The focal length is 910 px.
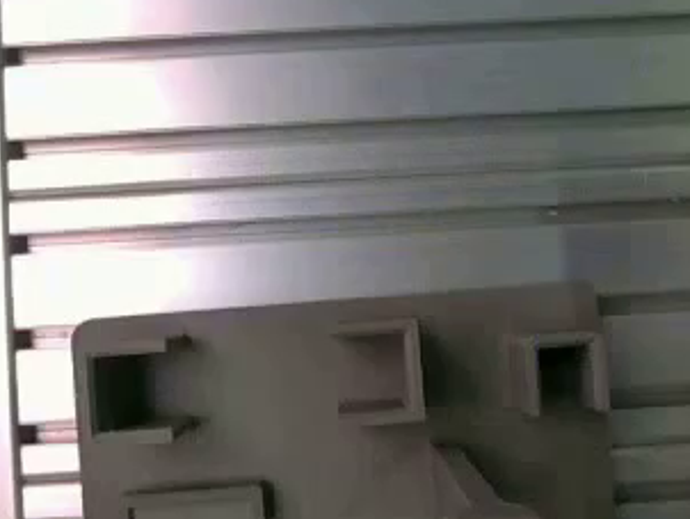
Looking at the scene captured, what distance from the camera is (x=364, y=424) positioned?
360 millimetres

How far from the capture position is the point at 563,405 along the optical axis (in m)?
0.368

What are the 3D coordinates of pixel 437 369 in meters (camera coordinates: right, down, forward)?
(0.039, 0.045, 0.374)

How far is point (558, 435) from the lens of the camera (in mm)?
367

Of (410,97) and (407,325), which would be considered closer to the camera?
(407,325)

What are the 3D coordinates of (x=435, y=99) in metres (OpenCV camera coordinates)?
(0.038, -0.067, 0.381)

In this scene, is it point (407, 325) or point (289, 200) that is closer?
point (407, 325)

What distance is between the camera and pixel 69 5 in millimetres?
385

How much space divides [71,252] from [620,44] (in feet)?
0.810

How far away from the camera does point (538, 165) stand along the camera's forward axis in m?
0.380

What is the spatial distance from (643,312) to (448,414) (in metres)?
0.092

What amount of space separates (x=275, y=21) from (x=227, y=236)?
0.304 ft

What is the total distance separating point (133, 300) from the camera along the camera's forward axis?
1.240 ft

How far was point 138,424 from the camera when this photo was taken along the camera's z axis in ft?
1.190

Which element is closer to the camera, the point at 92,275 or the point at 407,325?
the point at 407,325

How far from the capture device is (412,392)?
34.8 cm

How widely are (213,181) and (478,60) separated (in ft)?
0.402

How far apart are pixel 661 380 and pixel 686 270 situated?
0.155ft

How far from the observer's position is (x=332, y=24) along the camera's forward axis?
0.383m

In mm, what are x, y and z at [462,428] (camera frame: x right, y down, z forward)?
(49, 70, 371)

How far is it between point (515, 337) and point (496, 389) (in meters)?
0.028
